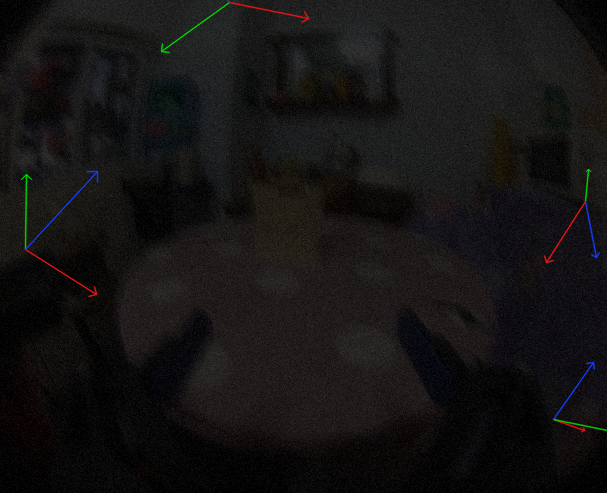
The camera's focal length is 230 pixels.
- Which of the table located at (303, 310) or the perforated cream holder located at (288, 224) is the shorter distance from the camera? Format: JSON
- {"estimate": "table"}
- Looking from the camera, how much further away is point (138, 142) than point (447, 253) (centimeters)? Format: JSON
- {"estimate_cm": 43.6}
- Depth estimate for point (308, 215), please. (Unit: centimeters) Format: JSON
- {"estimate_cm": 44.9}
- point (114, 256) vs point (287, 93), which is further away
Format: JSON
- {"estimate": "point (287, 93)"}
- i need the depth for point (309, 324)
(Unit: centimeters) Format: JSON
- {"estimate_cm": 29.1}
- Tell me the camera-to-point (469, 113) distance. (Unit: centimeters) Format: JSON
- {"estimate_cm": 91.3}
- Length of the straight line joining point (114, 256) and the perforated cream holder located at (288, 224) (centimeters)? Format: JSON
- {"estimate_cm": 107.0}
